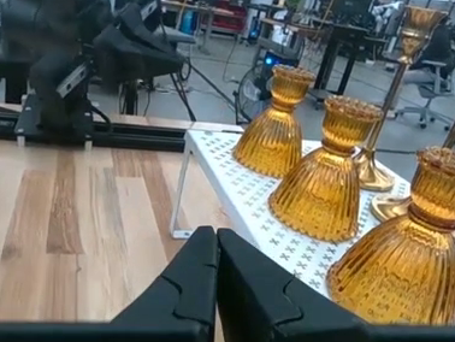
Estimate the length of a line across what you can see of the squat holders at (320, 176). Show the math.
Actual span ≈ 9.9 cm
Edge pixels: (308, 236), (338, 97)
Apparent span = √((338 - 308)² + (236 - 97)²) = 142 px
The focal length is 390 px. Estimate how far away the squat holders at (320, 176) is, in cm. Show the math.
Depth = focal length · actual span / apparent span = 390 · 9.9 / 142 = 27.2 cm
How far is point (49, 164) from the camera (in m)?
0.592
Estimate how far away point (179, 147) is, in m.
0.720
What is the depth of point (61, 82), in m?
0.345
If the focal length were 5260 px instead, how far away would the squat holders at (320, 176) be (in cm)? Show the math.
Depth = focal length · actual span / apparent span = 5260 · 9.9 / 142 = 366.7 cm
